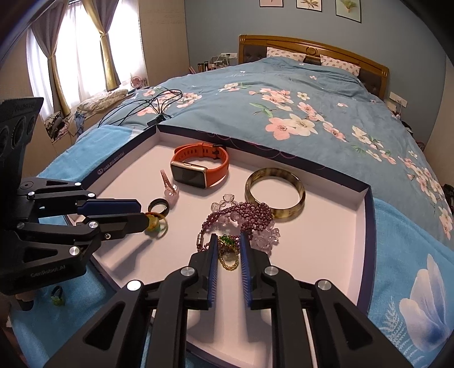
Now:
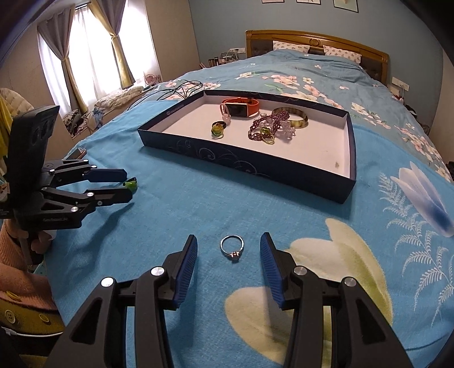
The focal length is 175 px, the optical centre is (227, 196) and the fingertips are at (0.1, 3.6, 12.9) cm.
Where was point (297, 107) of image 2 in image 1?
[291, 170]
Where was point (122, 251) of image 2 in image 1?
out of view
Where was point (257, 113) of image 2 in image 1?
[223, 180]
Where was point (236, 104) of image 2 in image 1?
[188, 168]
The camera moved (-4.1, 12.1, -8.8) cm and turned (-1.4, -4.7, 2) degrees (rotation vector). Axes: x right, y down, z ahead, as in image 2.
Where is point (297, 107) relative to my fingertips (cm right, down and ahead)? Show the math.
In image 1: (291, 170)
Lens distortion: too large to triangulate
Depth ≈ 26.2 cm
Right of the camera ≈ 12.4 cm
Down from the camera ≈ -15.7 cm
From the fingertips = (right, down, depth) - fingertips = (12.4, -15.7, 26.2) - (0.1, 3.6, 12.9) = (12.3, -19.3, 13.3) cm
Would the fingertips close on that exact spot? no
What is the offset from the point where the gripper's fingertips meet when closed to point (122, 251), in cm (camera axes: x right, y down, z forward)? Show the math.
In image 1: out of view, so can't triangulate
Depth ≈ 13.9 cm
Right of the camera ≈ -10.1 cm
Down from the camera ≈ 5.3 cm
From the fingertips = (right, down, depth) - fingertips = (-10.1, 5.3, 13.9) - (0.1, 3.6, 12.9) = (-10.2, 1.7, 1.0) cm
Would the fingertips close on that exact spot? no
